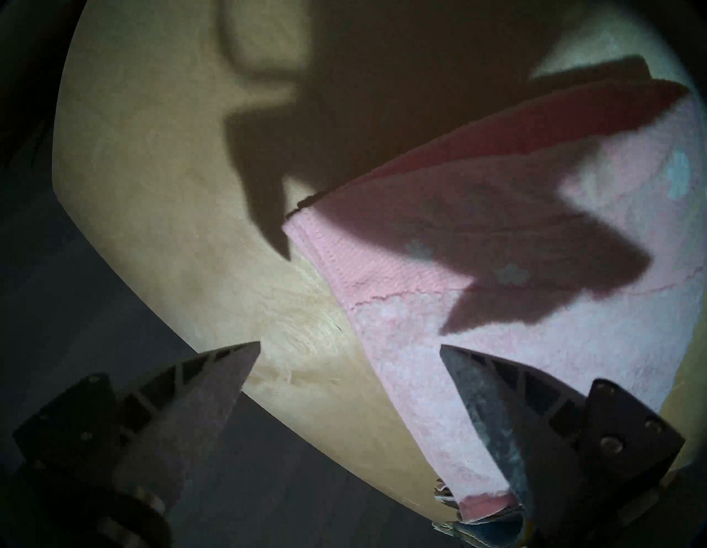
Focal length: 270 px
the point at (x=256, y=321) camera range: 0.211 m
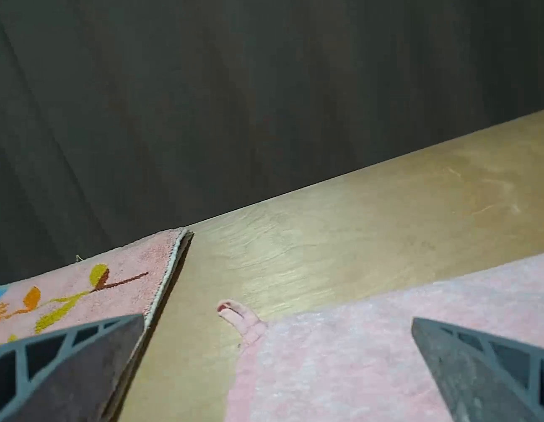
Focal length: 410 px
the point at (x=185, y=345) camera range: 0.290 m
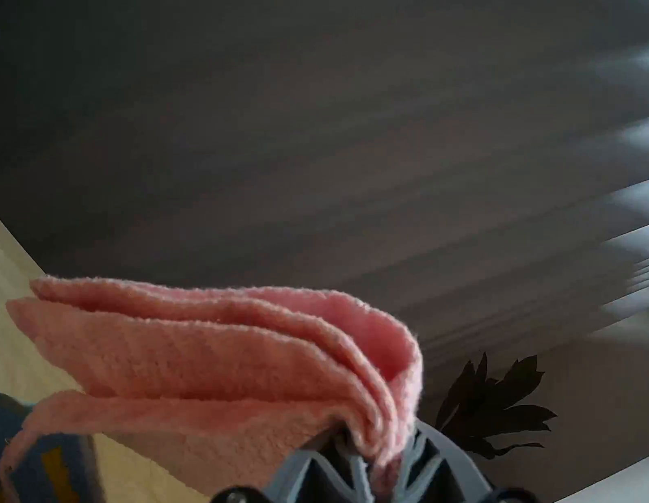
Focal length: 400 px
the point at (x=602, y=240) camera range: 1.219 m
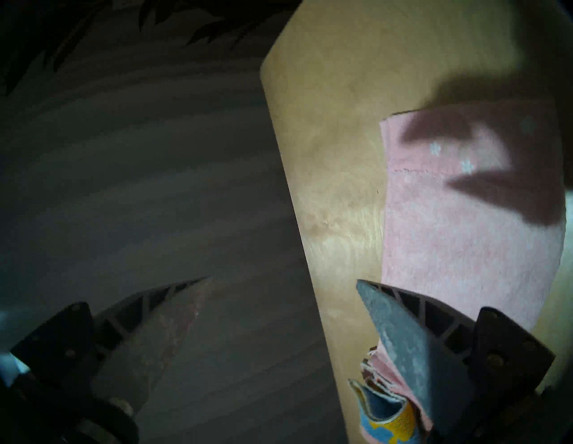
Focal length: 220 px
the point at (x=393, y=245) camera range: 0.242 m
